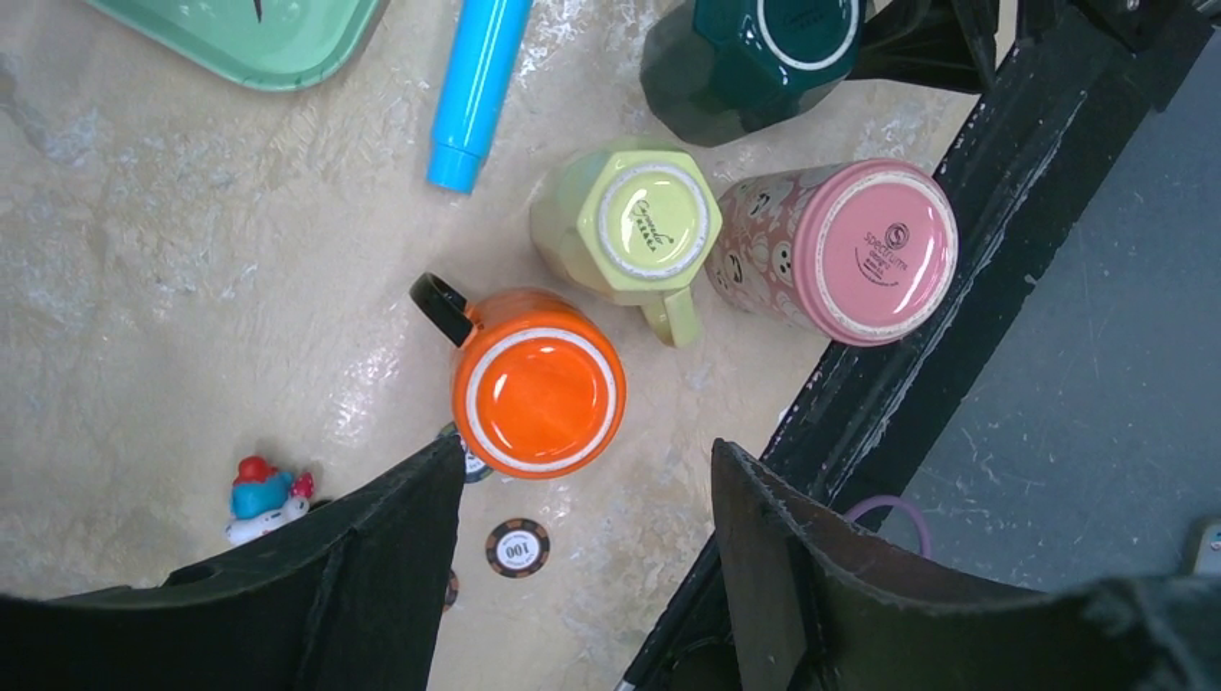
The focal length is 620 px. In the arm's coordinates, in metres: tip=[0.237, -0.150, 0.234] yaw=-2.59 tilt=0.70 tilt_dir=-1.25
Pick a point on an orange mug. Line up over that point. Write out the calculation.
Orange mug: pixel (540, 382)
Spot straight below the gripper: (541, 354)
Error right in the picture ≈ 0.000 m
Error up in the picture ≈ -0.013 m
Picture right, in the arm's axes = (cos(yaw), sin(yaw)) = (cos(-2.59), sin(-2.59)) = (-0.852, -0.524)
Picture up, in the arm's axes = (-sin(yaw), cos(yaw)) = (0.524, -0.852)
Move = error right × picture right + error up × picture up = 0.000 × (-0.852, -0.524) + (-0.013) × (0.524, -0.852) = (-0.007, 0.011) m
Target = tip + move = (0.237, -0.150) + (-0.007, 0.011) = (0.230, -0.139) m
Distance to move = √((-0.007)² + 0.011²) = 0.013 m
Lined up already (within 0.02 m)? 0.013 < 0.02, so yes
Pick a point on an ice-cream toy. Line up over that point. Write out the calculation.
Ice-cream toy: pixel (268, 500)
Spot straight below the gripper: (541, 354)
Error right in the picture ≈ -0.139 m
Error up in the picture ≈ -0.083 m
Picture right, in the arm's axes = (cos(yaw), sin(yaw)) = (cos(-2.59), sin(-2.59)) = (-0.852, -0.524)
Picture up, in the arm's axes = (-sin(yaw), cos(yaw)) = (0.524, -0.852)
Move = error right × picture right + error up × picture up = -0.139 × (-0.852, -0.524) + (-0.083) × (0.524, -0.852) = (0.075, 0.144) m
Target = tip + move = (0.237, -0.150) + (0.075, 0.144) = (0.312, -0.006) m
Distance to move = √(0.075² + 0.144²) = 0.162 m
Lined up already (within 0.02 m)? 0.162 ≥ 0.02, so no
